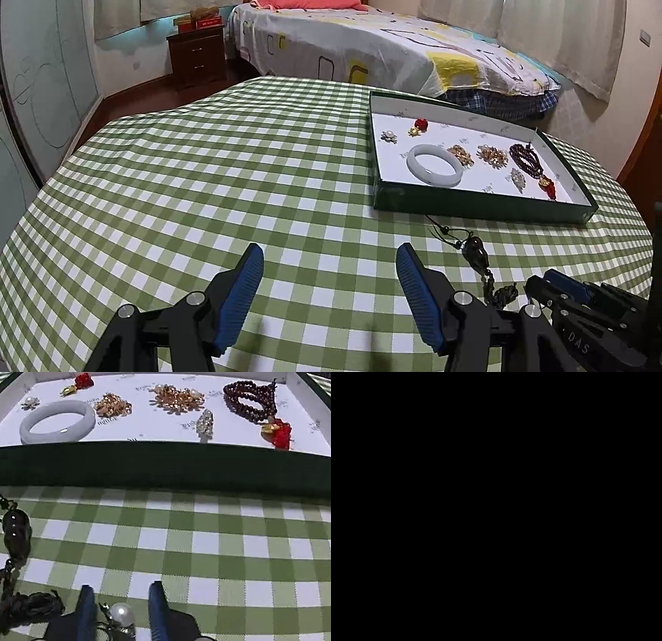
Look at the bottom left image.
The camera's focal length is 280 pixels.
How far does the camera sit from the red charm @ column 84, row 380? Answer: 286 mm
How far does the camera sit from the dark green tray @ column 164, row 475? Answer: 171 mm
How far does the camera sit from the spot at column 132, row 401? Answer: 262 mm
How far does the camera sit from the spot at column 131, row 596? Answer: 130 mm
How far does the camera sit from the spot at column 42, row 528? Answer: 157 mm
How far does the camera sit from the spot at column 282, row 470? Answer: 161 mm
